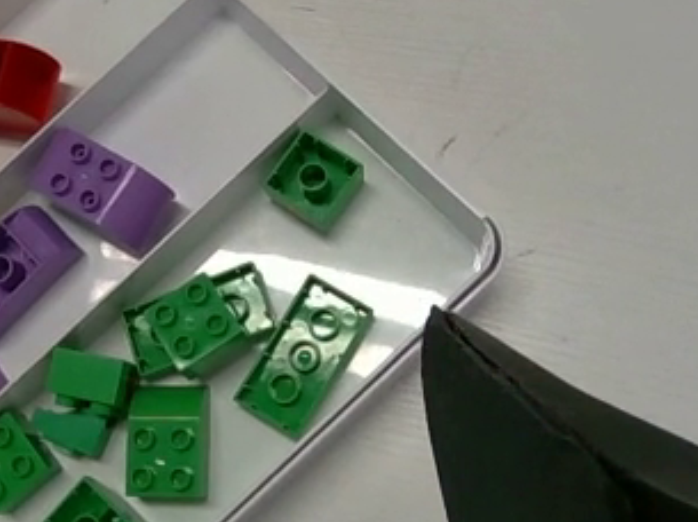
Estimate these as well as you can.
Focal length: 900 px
The tray at (184, 81) is the target; the vertical direction the green four-stud lego at (316, 182) needs to travel in the image is up.
Vertical direction of the green brick at (168, 436) from the tray at (184, 81) in the frame: down
To reach the green four-stud lego at (316, 182), the tray at (184, 81) would have to move horizontally in the image, toward the right.
The green four-stud lego at (316, 182), as compared with the green brick at (168, 436), is found further to the right in the image.
